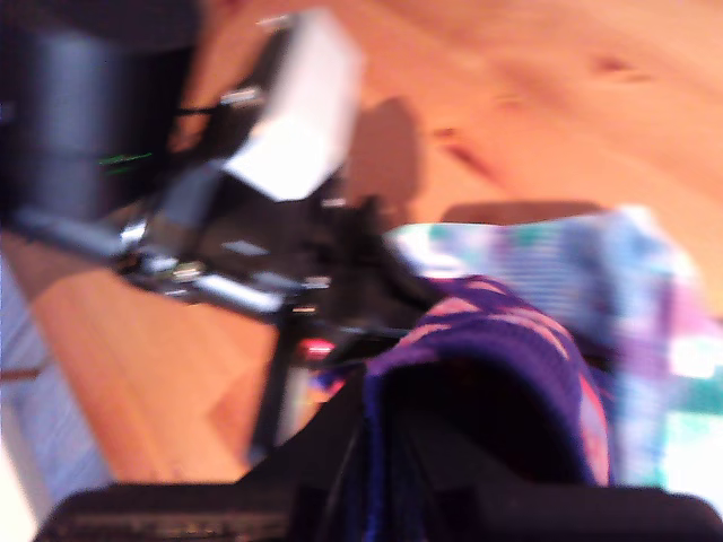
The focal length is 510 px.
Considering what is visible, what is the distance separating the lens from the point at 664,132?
0.264 metres

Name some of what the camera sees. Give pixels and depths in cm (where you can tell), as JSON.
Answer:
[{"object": "pastel sock", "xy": [633, 294], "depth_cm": 23.1}, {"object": "navy-purple sock", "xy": [497, 374]}]

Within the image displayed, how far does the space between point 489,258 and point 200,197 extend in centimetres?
15.9

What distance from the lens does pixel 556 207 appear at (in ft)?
0.913

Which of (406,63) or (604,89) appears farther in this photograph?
(406,63)

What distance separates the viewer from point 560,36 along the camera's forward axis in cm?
29.8

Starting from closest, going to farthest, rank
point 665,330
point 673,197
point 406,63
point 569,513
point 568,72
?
point 569,513 < point 665,330 < point 673,197 < point 568,72 < point 406,63

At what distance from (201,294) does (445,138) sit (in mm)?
183

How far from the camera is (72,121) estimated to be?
142mm

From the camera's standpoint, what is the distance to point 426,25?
337 millimetres

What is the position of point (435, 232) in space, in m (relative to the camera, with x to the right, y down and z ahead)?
(0.038, -0.022, 0.289)

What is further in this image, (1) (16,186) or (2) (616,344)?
(2) (616,344)

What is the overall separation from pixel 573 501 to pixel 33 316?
0.491 m

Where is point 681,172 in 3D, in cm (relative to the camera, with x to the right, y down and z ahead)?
(15.6, -4.9, 25.7)

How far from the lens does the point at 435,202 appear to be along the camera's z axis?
30.8cm

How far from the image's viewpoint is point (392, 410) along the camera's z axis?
10.4 centimetres

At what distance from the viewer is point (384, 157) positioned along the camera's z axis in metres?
0.329

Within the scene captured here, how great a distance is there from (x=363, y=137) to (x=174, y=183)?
179 mm
